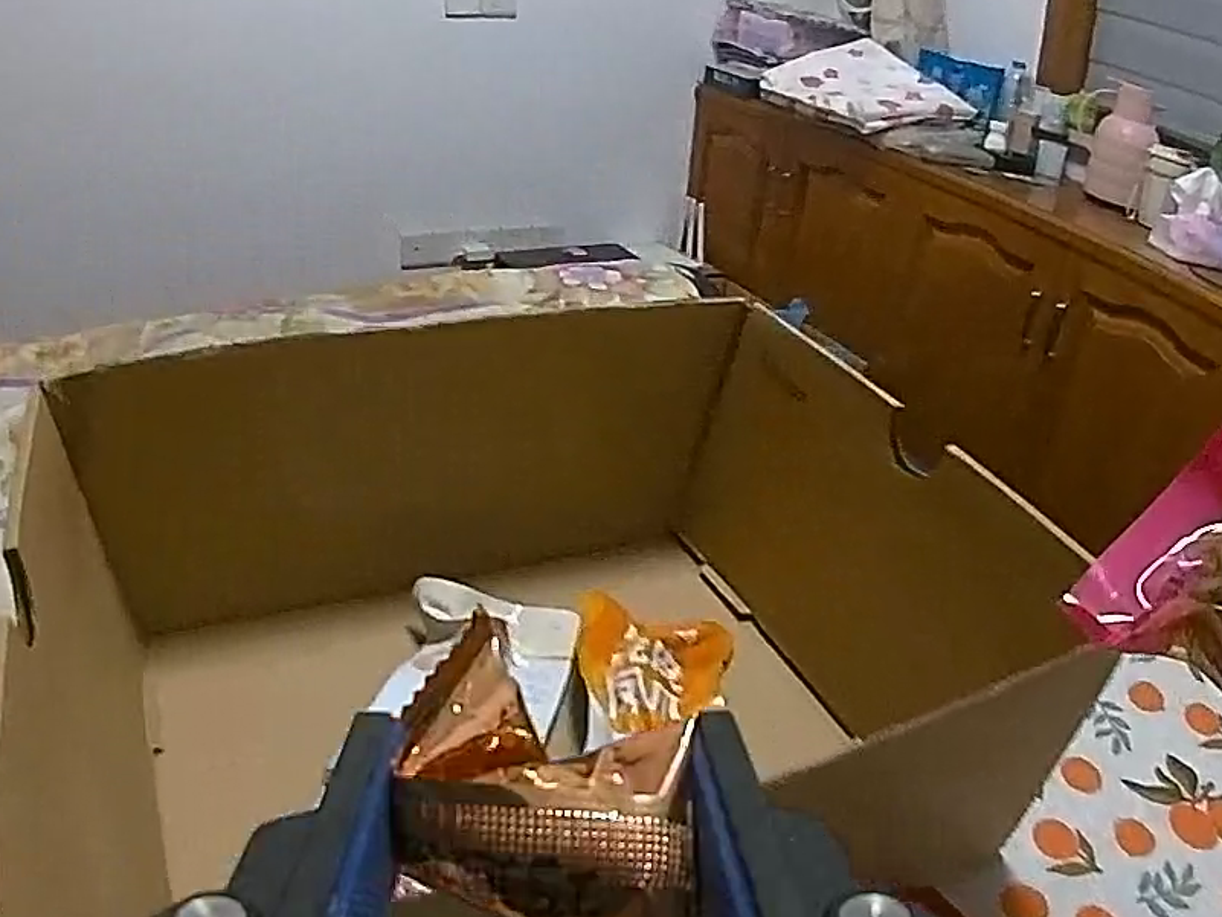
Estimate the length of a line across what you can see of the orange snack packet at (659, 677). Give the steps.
Real span ≈ 6.1 cm
Endpoints: (574, 657), (720, 693)
Span in pixels = √((720 − 574)² + (693 − 657)²) = 150 px
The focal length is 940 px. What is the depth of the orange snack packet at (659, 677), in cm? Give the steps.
Distance = focal length × real span / span in pixels = 940 × 6.1 / 150 = 38.2 cm
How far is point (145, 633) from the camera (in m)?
0.375
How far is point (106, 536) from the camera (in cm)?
34.6
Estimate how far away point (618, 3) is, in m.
2.019
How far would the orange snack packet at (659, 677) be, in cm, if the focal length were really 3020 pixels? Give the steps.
Distance = focal length × real span / span in pixels = 3020 × 6.1 / 150 = 122.8 cm
